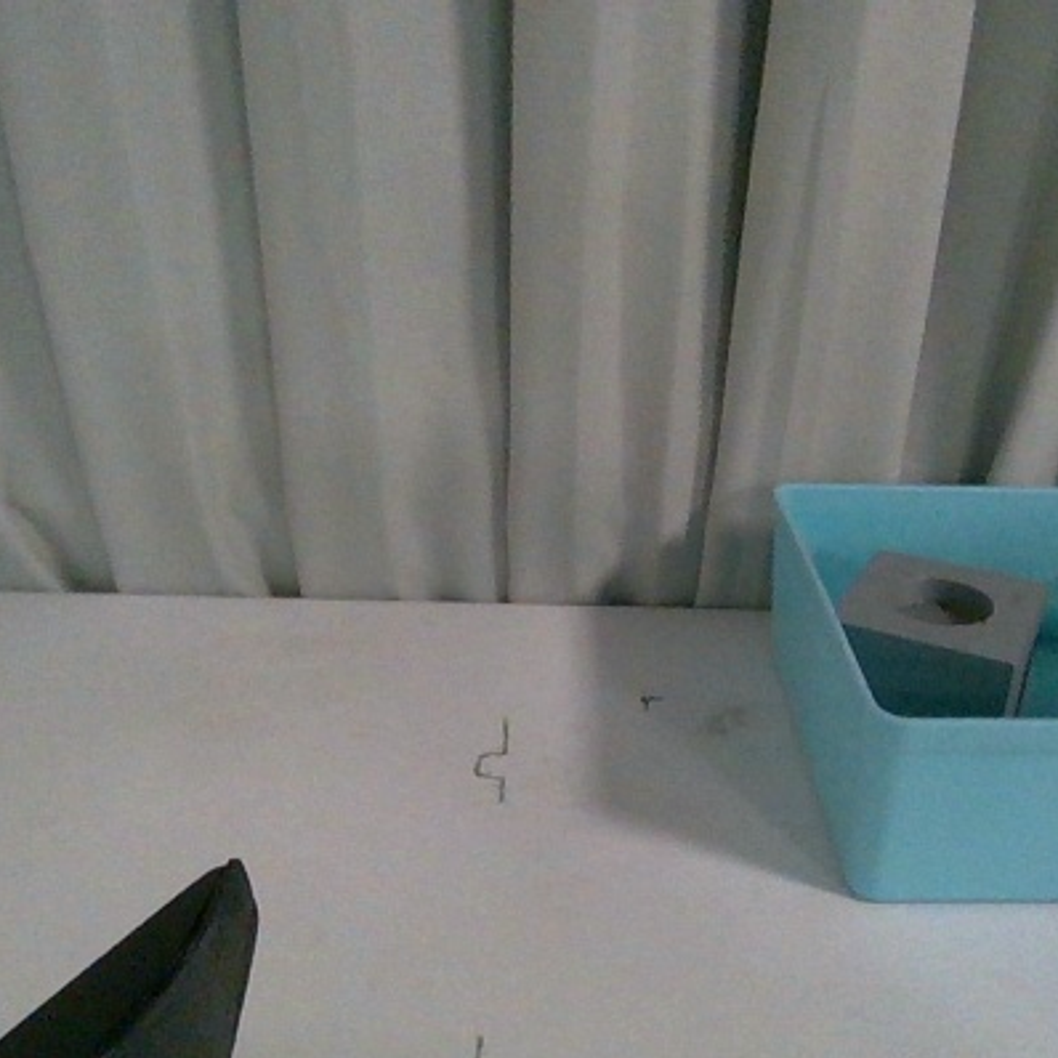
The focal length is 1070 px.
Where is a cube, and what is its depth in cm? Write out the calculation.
Position in the image: (937, 631)
Edge pixels: (844, 623), (1029, 658)
Size in the image = sqrt((1029 - 844)^2 + (658 - 623)^2) = 188 px
Physical size: about 8.3 cm
Depth = focal length * physical size / size in the image = 1070 * 8.3 / 188 = 47.2 cm
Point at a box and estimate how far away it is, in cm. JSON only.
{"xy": [921, 830], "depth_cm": 43.2}
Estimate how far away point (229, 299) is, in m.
0.574
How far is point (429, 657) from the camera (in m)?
0.625
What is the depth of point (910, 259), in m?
0.546
